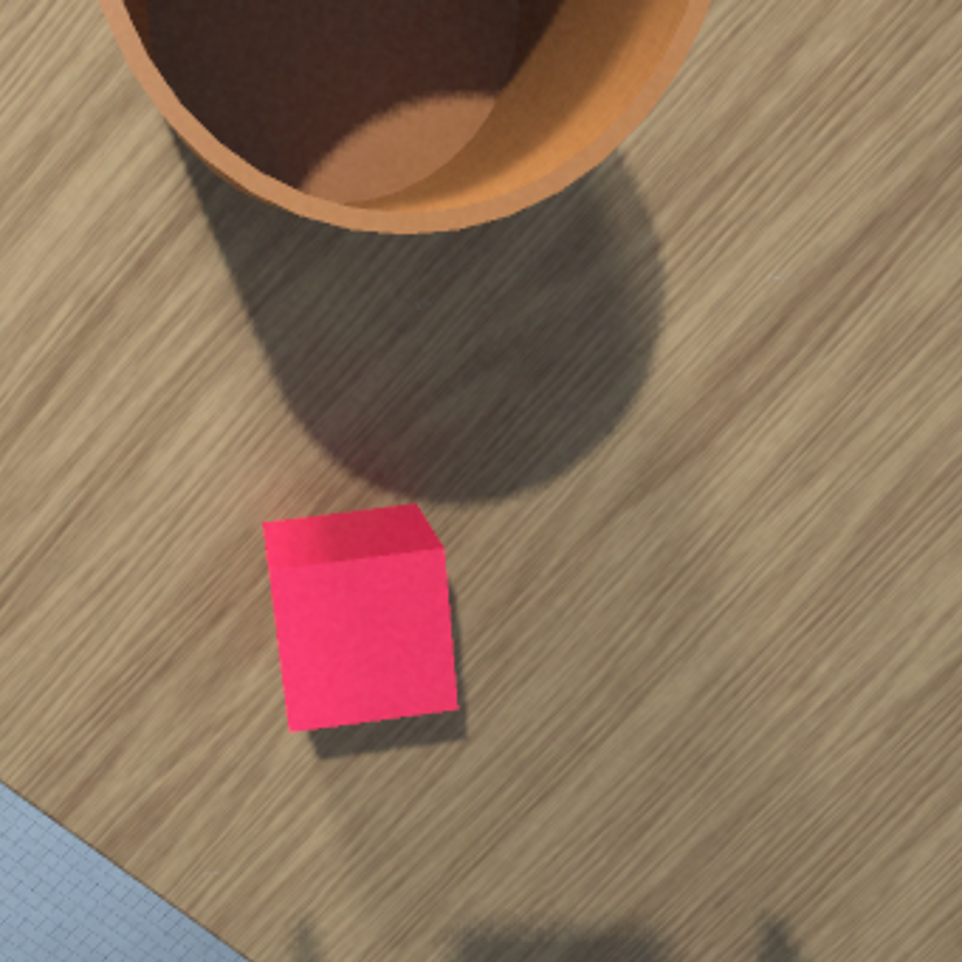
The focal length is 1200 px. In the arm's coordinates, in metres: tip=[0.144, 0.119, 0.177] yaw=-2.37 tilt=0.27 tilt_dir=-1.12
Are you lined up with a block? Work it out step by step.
Block: at (362, 616)
Where the gripper would land: (325, 434)
Error right in the picture ~ 0.005 m
Error up in the picture ~ -0.034 m
Picture right, in the arm's axes = (cos(yaw), sin(yaw)) = (cos(-2.37), sin(-2.37)) = (-0.717, -0.697)
Picture up, in the arm's axes = (-sin(yaw), cos(yaw)) = (0.697, -0.717)
Move = error right * picture right + error up * picture up = 0.005 * (-0.717, -0.697) + (-0.034) * (0.697, -0.717) = (-0.027, 0.021) m
New position = tip + move = (0.144, 0.119) + (-0.027, 0.021) = (0.117, 0.140) m
Distance to move = sqrt((-0.027)**2 + 0.021**2) = 0.034 m
Lined up (within 0.02 m)? 0.034 >= 0.02, so no
